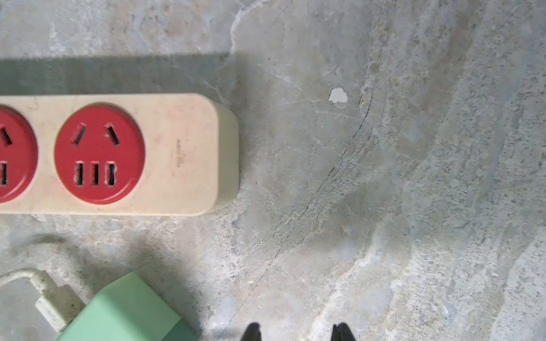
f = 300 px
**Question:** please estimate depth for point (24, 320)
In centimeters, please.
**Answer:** 16.4 centimeters

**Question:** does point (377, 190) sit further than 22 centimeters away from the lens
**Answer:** No

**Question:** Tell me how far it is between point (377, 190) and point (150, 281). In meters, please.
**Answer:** 0.121 meters

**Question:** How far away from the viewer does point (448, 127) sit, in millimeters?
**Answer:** 138 millimeters

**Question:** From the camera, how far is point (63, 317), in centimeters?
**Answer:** 14.4 centimeters

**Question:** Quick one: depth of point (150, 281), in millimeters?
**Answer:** 156 millimeters

